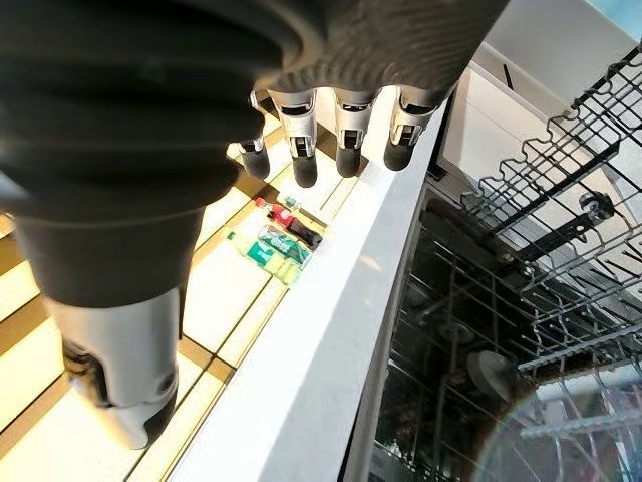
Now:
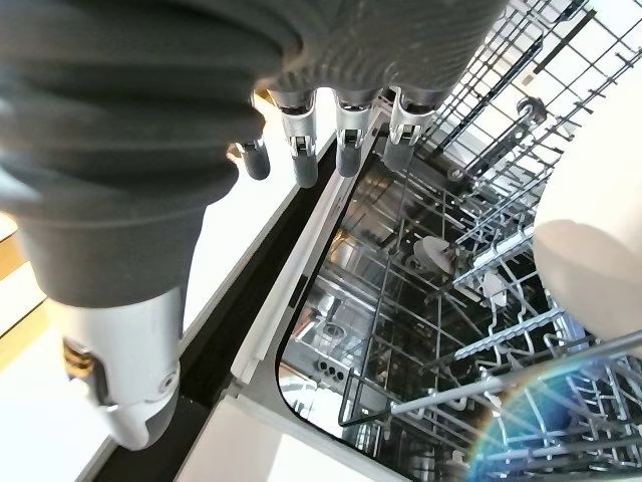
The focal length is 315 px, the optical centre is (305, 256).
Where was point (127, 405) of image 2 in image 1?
on the gripper
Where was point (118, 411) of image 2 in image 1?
on the gripper
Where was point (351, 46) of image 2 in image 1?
on the gripper
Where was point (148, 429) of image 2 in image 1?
on the gripper
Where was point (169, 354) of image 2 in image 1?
on the gripper
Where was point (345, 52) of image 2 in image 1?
on the gripper
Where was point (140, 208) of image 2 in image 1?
on the gripper
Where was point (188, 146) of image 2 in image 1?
on the gripper
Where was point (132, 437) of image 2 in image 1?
on the gripper
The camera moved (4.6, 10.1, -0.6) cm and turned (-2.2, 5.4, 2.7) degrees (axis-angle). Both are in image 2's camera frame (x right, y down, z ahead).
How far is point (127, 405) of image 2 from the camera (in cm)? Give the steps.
Match in image 1: it moves with the camera, so can't triangulate
Estimated depth ≈ 7.2 cm
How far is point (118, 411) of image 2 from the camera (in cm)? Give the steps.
Match in image 1: it moves with the camera, so can't triangulate
Estimated depth ≈ 7.2 cm
